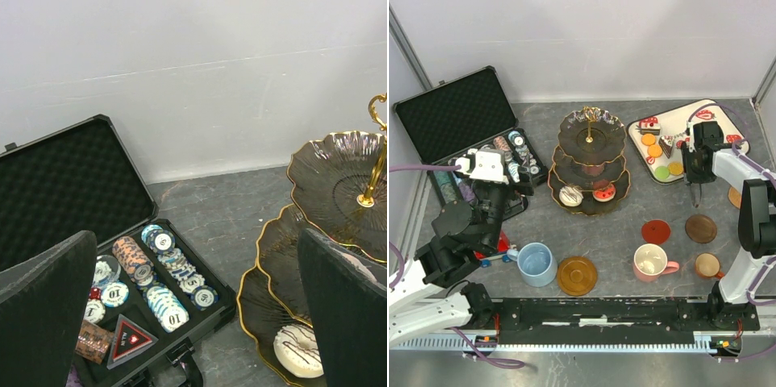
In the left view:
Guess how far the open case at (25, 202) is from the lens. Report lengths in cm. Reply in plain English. Maybe 57.3 cm.
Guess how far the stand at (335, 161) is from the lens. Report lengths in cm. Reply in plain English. Maybe 36.2 cm.
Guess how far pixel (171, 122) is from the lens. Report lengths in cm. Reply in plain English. Maybe 70.9 cm.
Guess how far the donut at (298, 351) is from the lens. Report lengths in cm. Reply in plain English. Maybe 41.8 cm.
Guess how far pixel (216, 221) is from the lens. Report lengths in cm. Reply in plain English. Maybe 65.7 cm.
